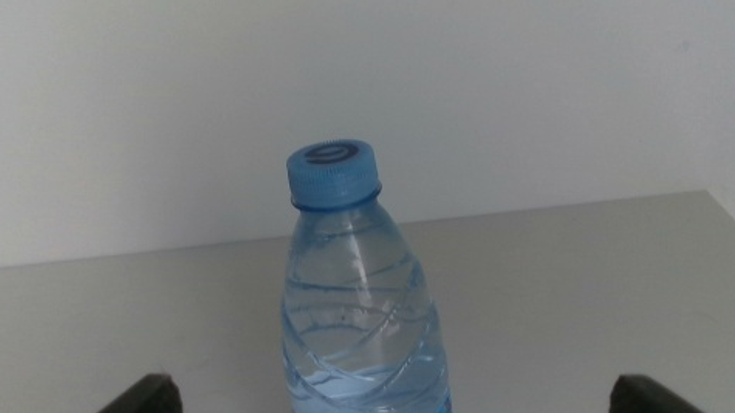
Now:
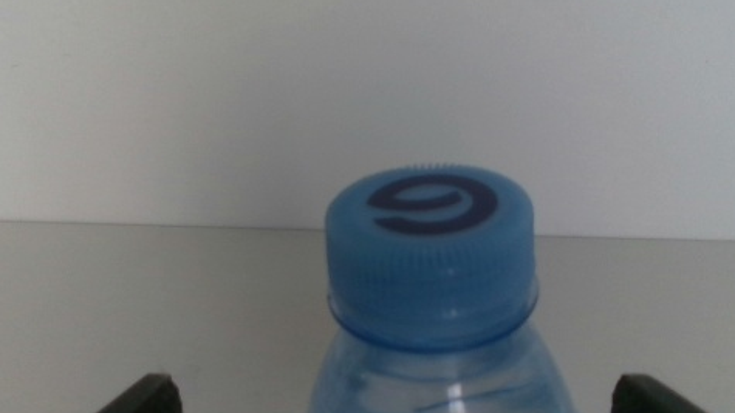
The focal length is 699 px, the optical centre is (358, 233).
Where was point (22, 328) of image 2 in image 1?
[40, 332]
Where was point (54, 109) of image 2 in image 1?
[37, 170]
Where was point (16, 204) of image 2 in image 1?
[3, 252]
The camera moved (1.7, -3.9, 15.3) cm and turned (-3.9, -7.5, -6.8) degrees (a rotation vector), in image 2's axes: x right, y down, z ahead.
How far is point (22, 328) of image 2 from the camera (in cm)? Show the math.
In image 1: (40, 332)
Lens distortion: small
Without the rotation = (40, 332) rotated by (3.9, 7.5, 6.8) degrees = (140, 249)
Parallax in x = 140 - 22 = 118 px
Pixels from centre = 140 - 358 = -218 px
Depth = (focal length * move right - pixels from centre * move ahead) / parallax = (699 * 1.7 - (-218) * 15.3) / 118 = (1188.3 - (-3335.4)) / 118 = 4523.7 / 118 = 38.3 cm
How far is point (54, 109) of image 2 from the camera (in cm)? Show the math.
In image 1: (37, 170)
Lens distortion: small
Without the rotation = (37, 170) rotated by (3.9, 7.5, 6.8) degrees = (151, 95)
Parallax in x = 151 - 54 = 97 px
Pixels from centre = 151 - 358 = -207 px
Depth = (focal length * move right - pixels from centre * move ahead) / parallax = (699 * 1.7 - (-207) * 15.3) / 97 = (1188.3 - (-3167.1)) / 97 = 4355.4 / 97 = 44.9 cm
